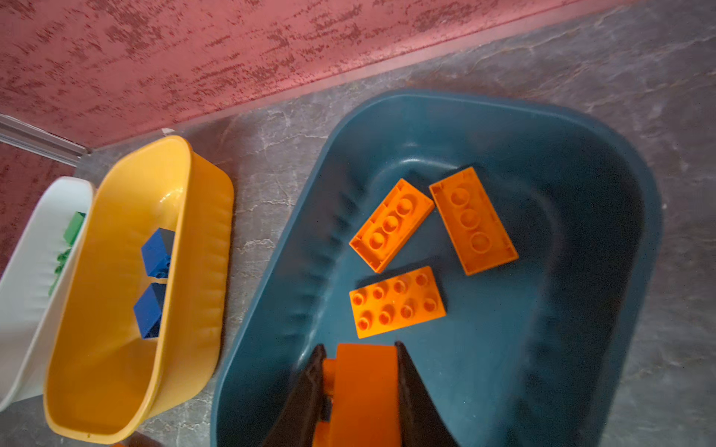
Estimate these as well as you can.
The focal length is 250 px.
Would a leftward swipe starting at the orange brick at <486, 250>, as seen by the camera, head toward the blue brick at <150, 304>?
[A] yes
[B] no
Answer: A
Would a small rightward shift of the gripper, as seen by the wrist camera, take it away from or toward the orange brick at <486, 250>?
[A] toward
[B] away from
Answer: A
